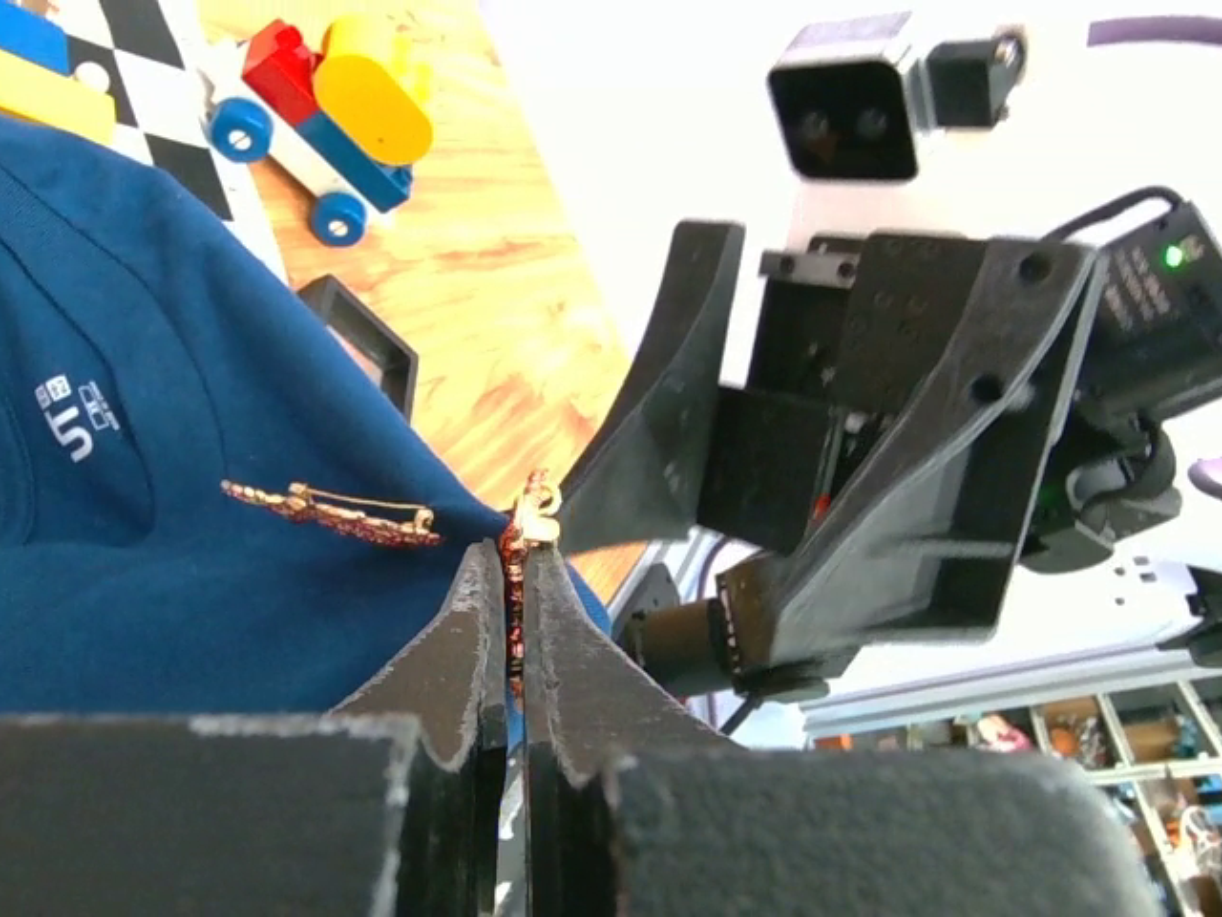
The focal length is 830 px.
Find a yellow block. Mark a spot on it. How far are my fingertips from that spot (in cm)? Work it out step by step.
Where the fingertips would meet: at (517, 563), depth ≈ 14.9 cm
Yellow block: at (371, 81), depth ≈ 36.8 cm
Forward = object depth - fingertip depth = 36.8 - 14.9 = 21.9 cm
Right of the fingertips ≈ -6.8 cm
Down from the fingertips ≈ -19.0 cm
Total distance = √(forward² + right² + down²) = √(21.9² + (-6.8)² + (-19.0)²) = 29.8 cm
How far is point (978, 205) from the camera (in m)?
0.241
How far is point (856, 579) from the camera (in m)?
0.187
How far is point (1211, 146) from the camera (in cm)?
58.3
